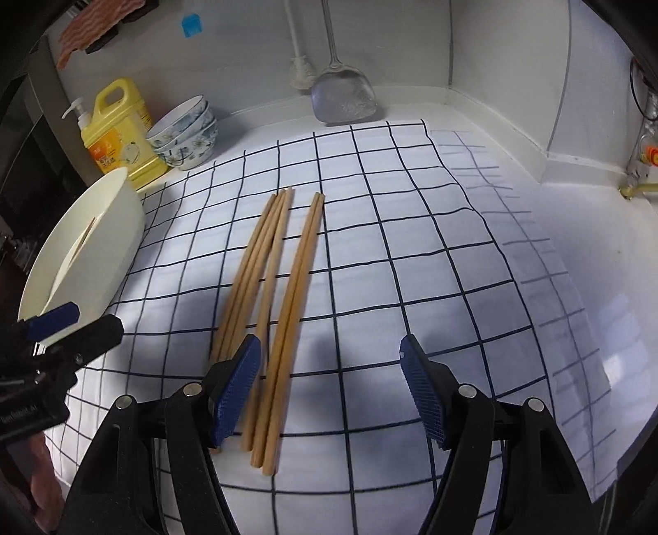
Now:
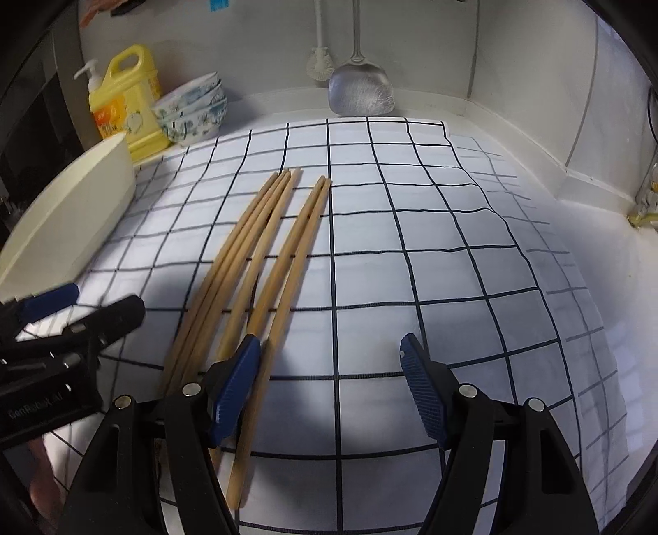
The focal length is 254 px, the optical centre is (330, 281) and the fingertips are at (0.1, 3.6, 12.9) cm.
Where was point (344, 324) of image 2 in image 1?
[343, 327]
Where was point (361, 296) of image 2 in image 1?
[356, 303]
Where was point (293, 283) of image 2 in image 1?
[299, 297]
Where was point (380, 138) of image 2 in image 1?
[364, 146]
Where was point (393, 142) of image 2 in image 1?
[377, 148]
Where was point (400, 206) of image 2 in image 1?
[385, 217]
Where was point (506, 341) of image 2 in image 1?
[481, 331]
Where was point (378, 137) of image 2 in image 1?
[363, 145]
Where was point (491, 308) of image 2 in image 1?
[467, 303]
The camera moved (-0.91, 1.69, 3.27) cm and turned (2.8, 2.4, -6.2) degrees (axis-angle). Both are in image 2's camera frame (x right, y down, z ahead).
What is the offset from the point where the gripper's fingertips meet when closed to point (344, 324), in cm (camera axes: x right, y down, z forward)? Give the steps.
In image 1: (343, 327)
Lens distortion: small
Corrected for the turn = (343, 327) rotated by (-2.8, -2.4, 6.2) degrees = (327, 340)
Parallax in x = 327 - 344 = -17 px
Pixels from centre = 327 - 330 = -3 px
Depth = (focal length * move right - pixels from centre * move ahead) / parallax = (254 * (-0.91) - (-3) * 3.27) / (-17) = (-231.14 - (-9.81)) / (-17) = -221.33 / (-17) = 13.0 cm
Right of the camera = (x - centre x) * depth / focal length = (344 - 330) * 13.0 / 254 = 0.7 cm
Down from the camera = (y - centre y) * depth / focal length = (324 - 281) * 13.0 / 254 = 2.2 cm
Offset = (right, down, depth) - fingertips = (0.7, 2.2, 13.0) - (0.1, 3.6, 12.9) = (0.6, -1.4, 0.1) cm
If I closed now, would that point be between the fingertips? maybe
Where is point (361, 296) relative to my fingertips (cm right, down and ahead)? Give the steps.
In image 1: (356, 303)
Lens distortion: small
Corrected for the turn = (356, 303) rotated by (-2.8, -2.4, 6.2) degrees = (342, 318)
Parallax in y = 318 - 296 = 22 px
Pixels from centre = 318 - 281 = 37 px
Depth = (focal length * move down - pixels from centre * move ahead) / parallax = (254 * 1.69 - 37 * 3.27) / 22 = (429.26 - 120.99) / 22 = 308.27 / 22 = 14.0 cm
Right of the camera = (x - centre x) * depth / focal length = (361 - 330) * 14.0 / 254 = 1.7 cm
Down from the camera = (y - centre y) * depth / focal length = (296 - 281) * 14.0 / 254 = 0.8 cm
Offset = (right, down, depth) - fingertips = (1.7, 0.8, 14.0) - (0.1, 3.6, 12.9) = (1.6, -2.8, 1.1) cm
If I closed now, would that point be between the fingertips? no
